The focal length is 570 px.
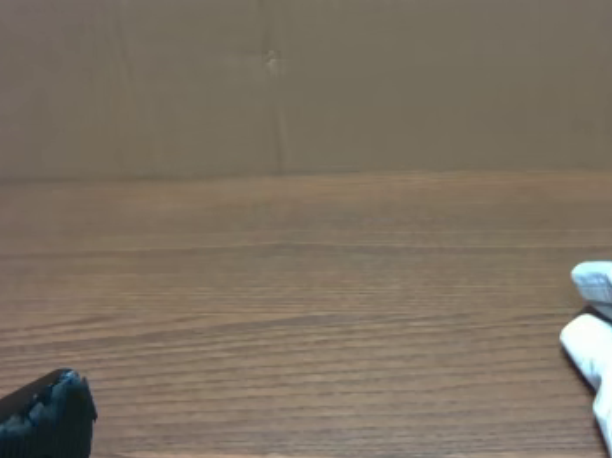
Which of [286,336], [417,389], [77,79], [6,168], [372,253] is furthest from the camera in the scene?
[6,168]

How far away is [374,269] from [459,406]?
15.6 centimetres

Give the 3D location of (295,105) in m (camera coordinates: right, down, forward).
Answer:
(-0.010, -0.132, 0.599)

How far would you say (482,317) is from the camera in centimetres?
39.2

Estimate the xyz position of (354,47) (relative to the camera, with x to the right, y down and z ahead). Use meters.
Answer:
(0.050, -0.183, 0.558)

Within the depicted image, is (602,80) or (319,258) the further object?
(602,80)

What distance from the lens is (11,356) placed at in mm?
413

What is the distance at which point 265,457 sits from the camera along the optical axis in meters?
0.314

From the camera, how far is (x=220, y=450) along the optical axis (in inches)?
12.64

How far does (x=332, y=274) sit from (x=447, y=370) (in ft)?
0.446

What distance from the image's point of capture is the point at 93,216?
1.951ft

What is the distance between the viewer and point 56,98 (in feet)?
2.082

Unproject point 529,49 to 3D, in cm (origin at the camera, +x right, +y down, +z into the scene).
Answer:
(22.1, -17.7, 53.2)

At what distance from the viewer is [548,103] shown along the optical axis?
0.556 metres

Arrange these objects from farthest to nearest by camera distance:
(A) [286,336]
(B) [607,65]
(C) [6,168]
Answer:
(C) [6,168] → (B) [607,65] → (A) [286,336]

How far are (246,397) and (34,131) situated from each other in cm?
46.1

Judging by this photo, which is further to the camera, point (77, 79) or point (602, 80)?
point (77, 79)

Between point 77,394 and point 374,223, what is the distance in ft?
1.455

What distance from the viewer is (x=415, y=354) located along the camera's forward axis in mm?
369

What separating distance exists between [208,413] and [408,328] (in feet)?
0.466

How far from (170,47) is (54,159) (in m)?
0.203

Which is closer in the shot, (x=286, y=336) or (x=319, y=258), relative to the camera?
(x=286, y=336)

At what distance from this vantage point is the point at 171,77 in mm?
603
